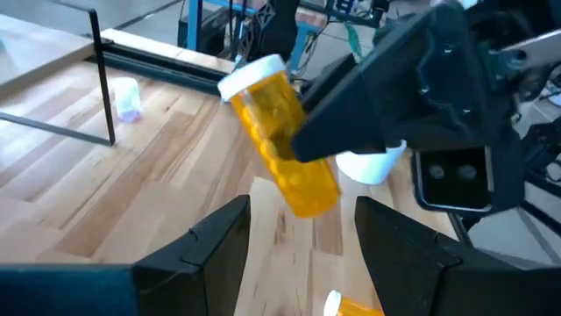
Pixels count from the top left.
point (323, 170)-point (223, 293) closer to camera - Point (223, 293)
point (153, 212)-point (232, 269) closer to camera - Point (232, 269)
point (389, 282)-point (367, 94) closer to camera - Point (389, 282)
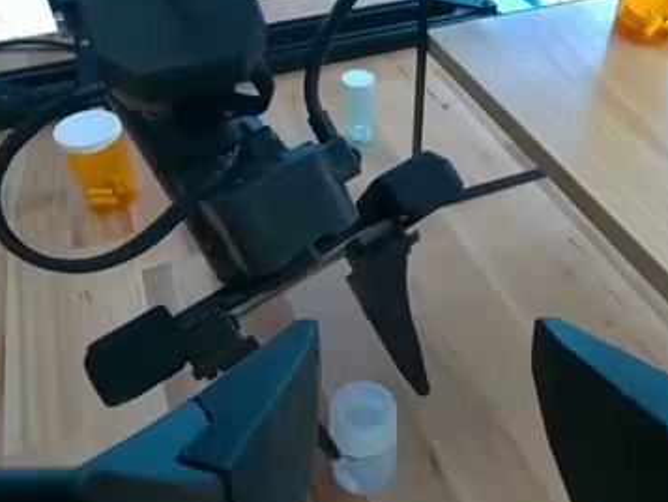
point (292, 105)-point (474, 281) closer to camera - Point (474, 281)
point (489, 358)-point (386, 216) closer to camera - Point (386, 216)
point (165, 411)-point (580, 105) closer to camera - Point (580, 105)
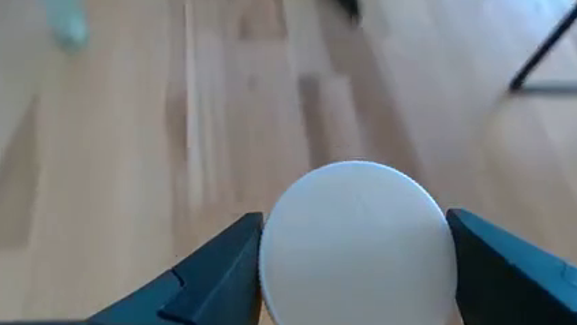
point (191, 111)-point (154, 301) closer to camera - Point (154, 301)
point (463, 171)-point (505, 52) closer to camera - Point (463, 171)
